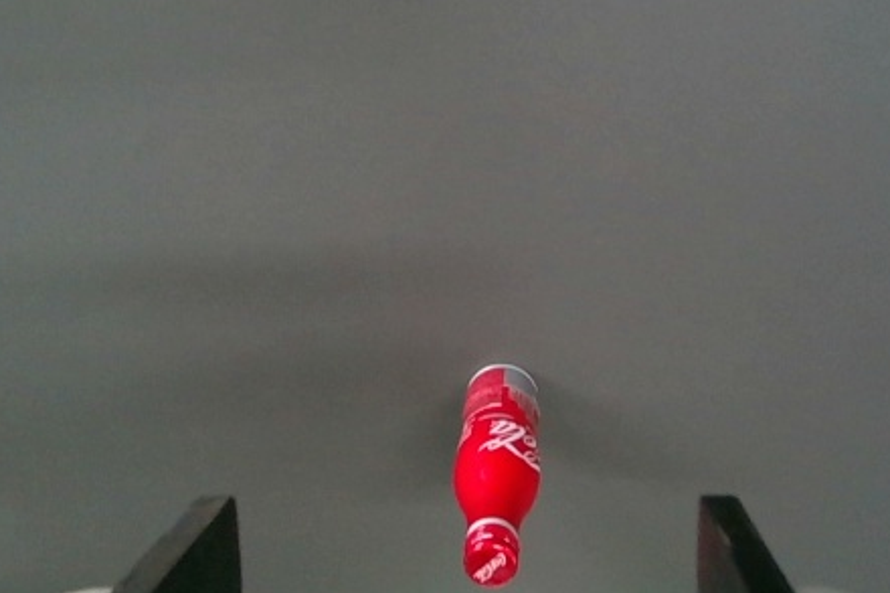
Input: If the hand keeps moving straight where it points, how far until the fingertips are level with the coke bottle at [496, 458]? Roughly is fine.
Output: Roughly 0.29 m ahead of the tips.
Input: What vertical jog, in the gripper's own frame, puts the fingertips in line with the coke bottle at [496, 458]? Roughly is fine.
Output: You'd move 0.11 m down.
